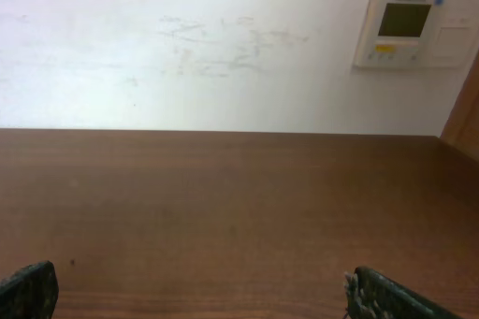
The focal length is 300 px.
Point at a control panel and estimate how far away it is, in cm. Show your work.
Location: (411, 27)
Opposite edges: (361, 34), (476, 34)
Span in the image = 476 - 361 = 115 px
Actual span ≈ 21.5 cm
Distance from the camera = focal length * actual span / span in the image = 300 * 21.5 / 115 = 56.1 cm
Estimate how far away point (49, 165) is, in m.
0.479
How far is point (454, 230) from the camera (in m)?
0.378
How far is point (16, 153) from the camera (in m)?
0.509
